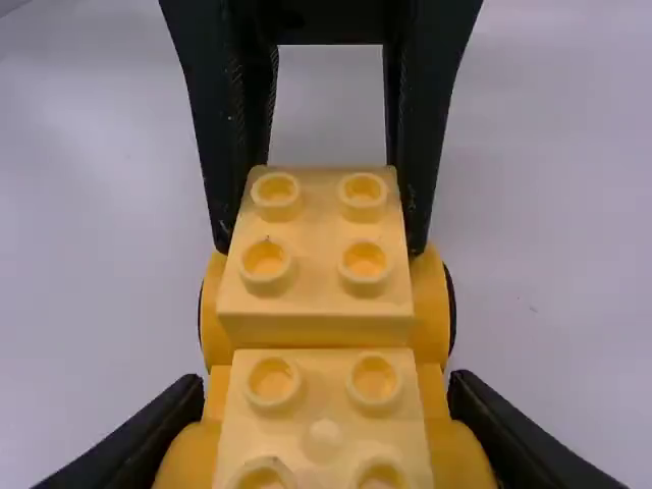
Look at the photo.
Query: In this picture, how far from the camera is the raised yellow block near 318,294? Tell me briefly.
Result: The distance from the camera to the raised yellow block near 318,294 is 69 millimetres.
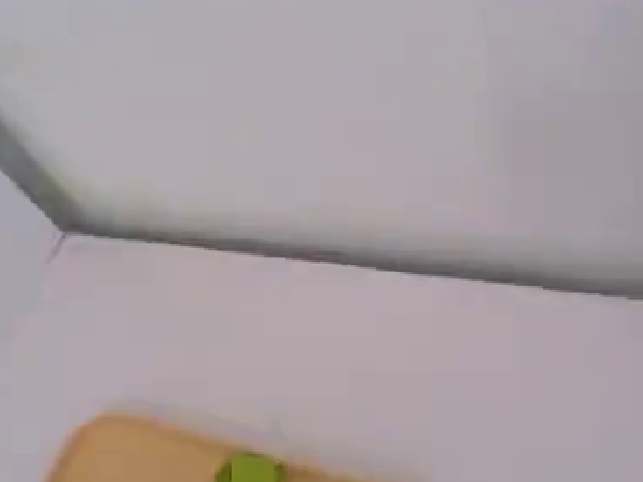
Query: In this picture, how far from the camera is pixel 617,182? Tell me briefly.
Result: The distance from the camera to pixel 617,182 is 397 millimetres.
